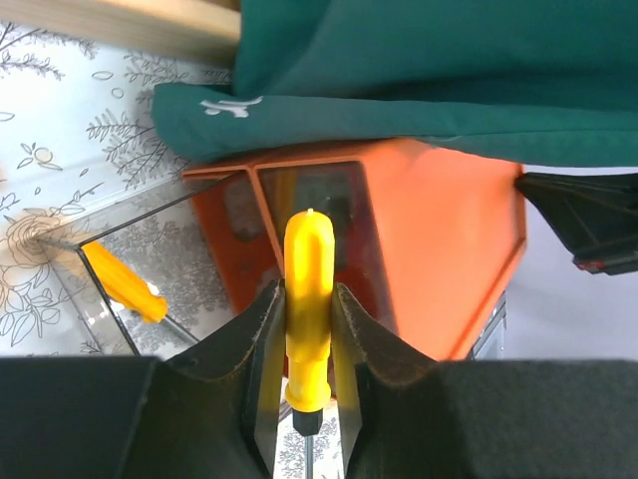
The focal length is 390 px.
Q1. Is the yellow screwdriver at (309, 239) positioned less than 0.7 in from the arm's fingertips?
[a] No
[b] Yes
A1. [a]

